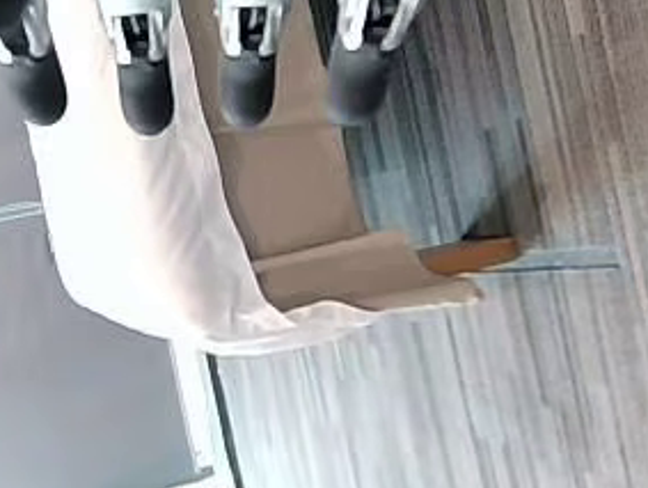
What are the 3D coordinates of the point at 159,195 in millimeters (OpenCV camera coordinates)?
(-194, -57, 835)

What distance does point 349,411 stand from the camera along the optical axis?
159.7 centimetres

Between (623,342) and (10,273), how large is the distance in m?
1.634

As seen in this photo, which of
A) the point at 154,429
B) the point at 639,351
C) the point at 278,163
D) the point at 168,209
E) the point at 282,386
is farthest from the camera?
the point at 154,429

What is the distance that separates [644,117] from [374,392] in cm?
77.9

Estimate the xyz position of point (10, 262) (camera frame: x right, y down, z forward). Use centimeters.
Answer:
(-92.2, 5.6, 200.5)

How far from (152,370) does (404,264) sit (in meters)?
1.473

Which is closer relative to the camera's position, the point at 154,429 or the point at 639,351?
the point at 639,351

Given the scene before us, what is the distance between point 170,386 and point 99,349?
267 millimetres

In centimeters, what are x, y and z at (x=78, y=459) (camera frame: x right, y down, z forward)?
(-75.5, 67.4, 215.5)

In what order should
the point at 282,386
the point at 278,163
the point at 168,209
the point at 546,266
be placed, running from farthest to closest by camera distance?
1. the point at 282,386
2. the point at 546,266
3. the point at 278,163
4. the point at 168,209

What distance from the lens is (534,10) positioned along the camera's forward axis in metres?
0.982

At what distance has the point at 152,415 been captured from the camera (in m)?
2.255

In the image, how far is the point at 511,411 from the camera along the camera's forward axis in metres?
1.178

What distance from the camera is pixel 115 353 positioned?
2.183 meters

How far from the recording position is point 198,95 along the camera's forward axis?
33.54 inches

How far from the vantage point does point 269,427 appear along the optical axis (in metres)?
1.993

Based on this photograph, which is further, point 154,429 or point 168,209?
point 154,429

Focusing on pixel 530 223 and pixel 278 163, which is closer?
pixel 278 163

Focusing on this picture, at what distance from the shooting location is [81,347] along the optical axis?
2.128 meters

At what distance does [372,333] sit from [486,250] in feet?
1.430

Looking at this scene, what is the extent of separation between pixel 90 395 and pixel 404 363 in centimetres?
118.2

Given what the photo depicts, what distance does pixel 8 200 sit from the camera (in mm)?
1982
